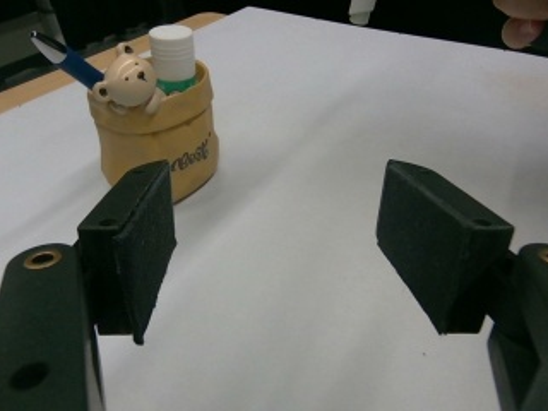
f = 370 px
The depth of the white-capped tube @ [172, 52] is 0.210 metres.
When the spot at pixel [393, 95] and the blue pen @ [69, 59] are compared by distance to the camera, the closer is the blue pen @ [69, 59].
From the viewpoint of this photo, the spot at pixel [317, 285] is 0.213 metres away.
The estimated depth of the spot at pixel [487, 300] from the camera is 0.083 metres.
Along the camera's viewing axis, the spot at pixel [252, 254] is 0.229 metres out.
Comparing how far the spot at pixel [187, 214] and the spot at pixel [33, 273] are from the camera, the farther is the spot at pixel [187, 214].
